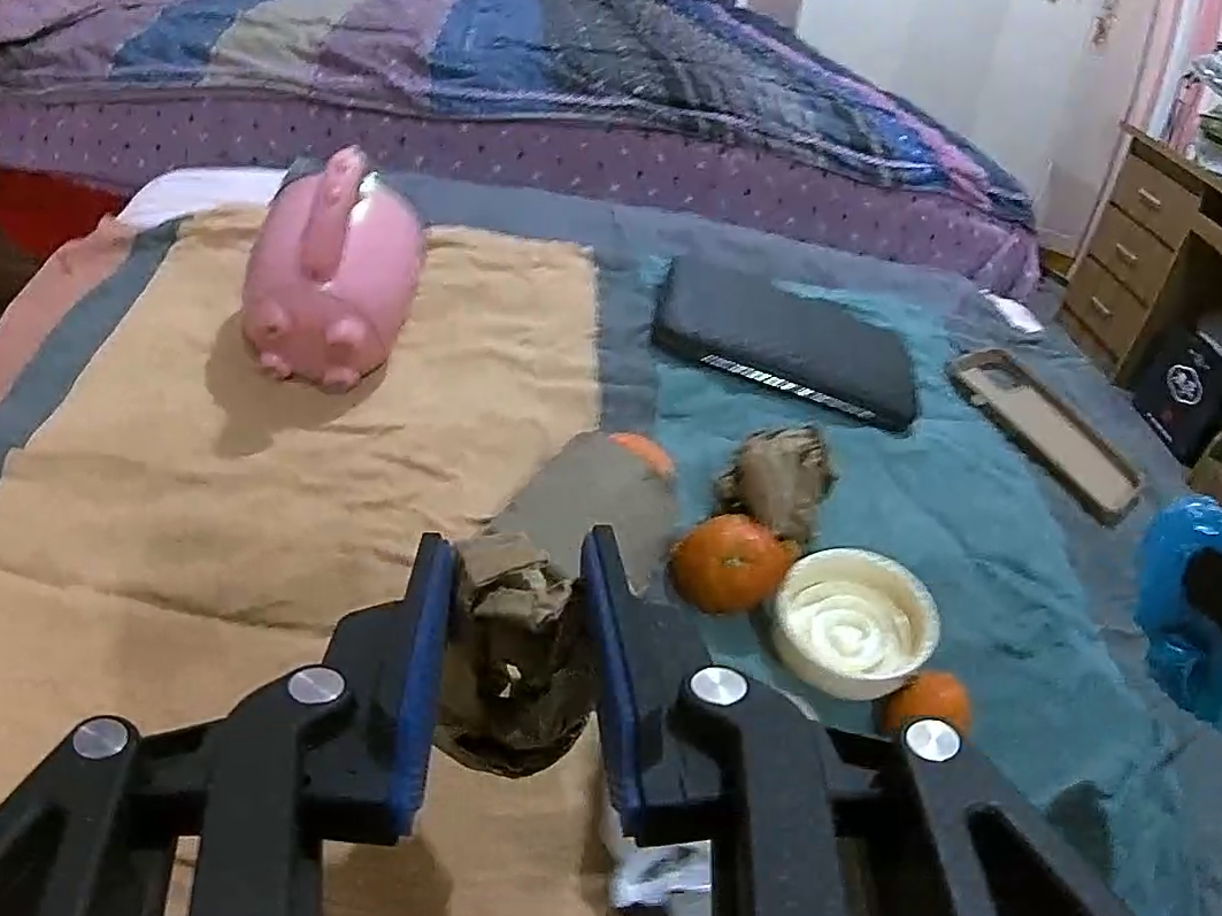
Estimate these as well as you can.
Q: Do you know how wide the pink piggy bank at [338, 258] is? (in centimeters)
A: A grasp on the pink piggy bank at [338, 258] requires a jaw opening of about 7 centimeters.
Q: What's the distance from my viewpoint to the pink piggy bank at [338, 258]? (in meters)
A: Measured from the camera, the pink piggy bank at [338, 258] is 0.26 meters away.
